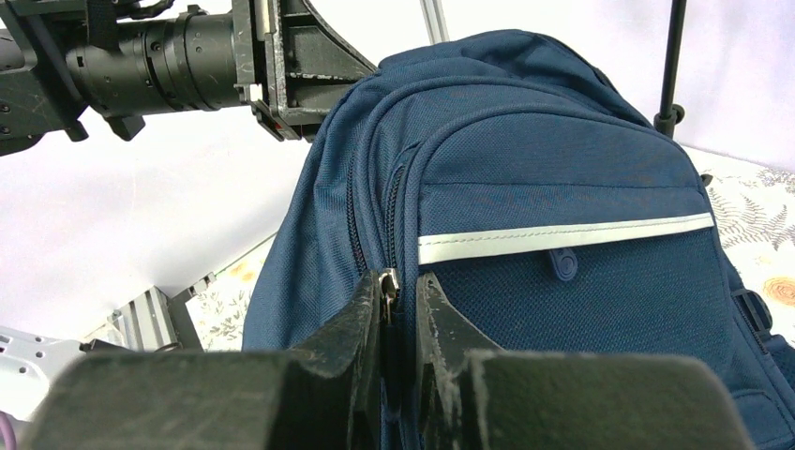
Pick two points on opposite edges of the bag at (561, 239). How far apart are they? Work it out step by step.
Actual size ≈ 21.1 cm
Edges: (276, 239), (718, 240)
Size in the image = √((718 − 276)² + (240 − 239)²) = 442 px
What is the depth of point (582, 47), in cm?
61.8
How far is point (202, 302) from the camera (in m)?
0.66
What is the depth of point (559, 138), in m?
0.17
